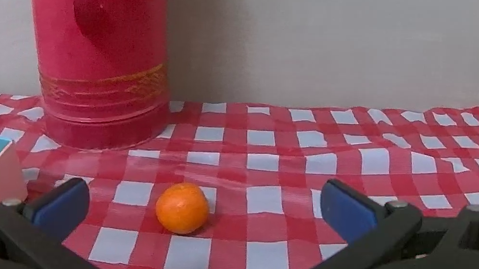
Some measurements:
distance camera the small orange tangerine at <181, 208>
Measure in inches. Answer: 9.8in
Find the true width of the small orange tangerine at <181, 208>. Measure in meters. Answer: 0.040m
